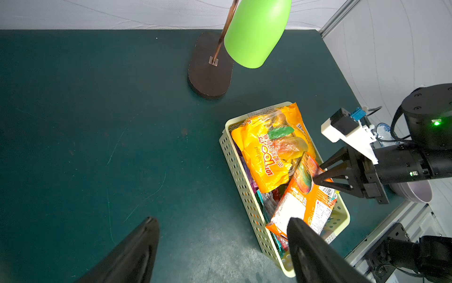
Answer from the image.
lateral correction for the orange-yellow candy bag at (262,149) ... Right
required lateral move for the basket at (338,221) ... Right
forward gap from the gripper tips along the approach axis to the basket ... 174 millimetres
